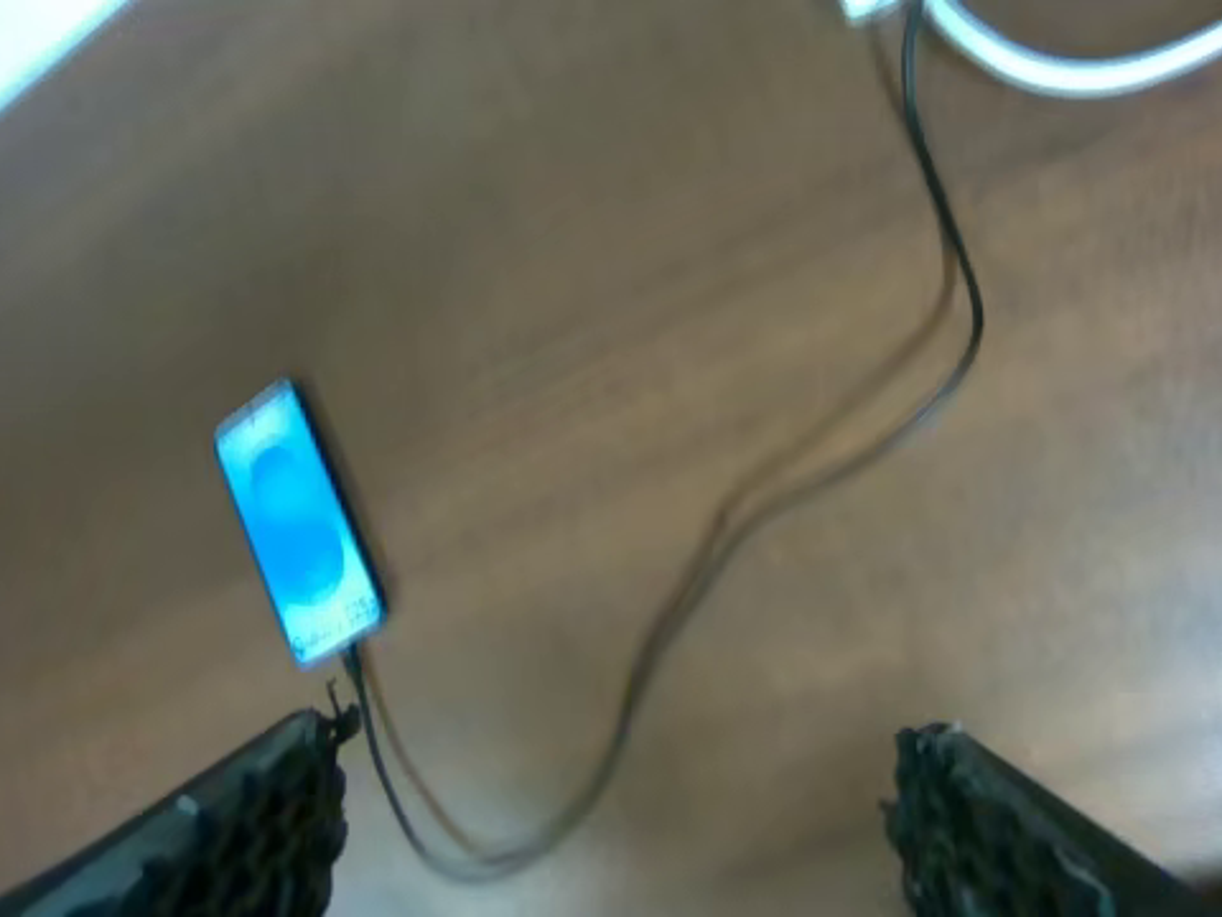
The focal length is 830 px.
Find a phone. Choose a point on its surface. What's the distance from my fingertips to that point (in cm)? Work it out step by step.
Where the fingertips would meet: at (622, 760), depth ≈ 9.5 cm
Phone: at (316, 569), depth ≈ 49.2 cm
Forward = object depth − fingertip depth = 49.2 − 9.5 = 39.7 cm
Right of the fingertips ≈ -18.3 cm
Down from the fingertips ≈ 3.2 cm
Total distance = √(forward² + right² + down²) = √(39.7² + (-18.3)² + 3.2²) = 43.8 cm
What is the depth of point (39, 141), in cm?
61.9
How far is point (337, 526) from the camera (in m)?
0.489
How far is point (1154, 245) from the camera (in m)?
0.354
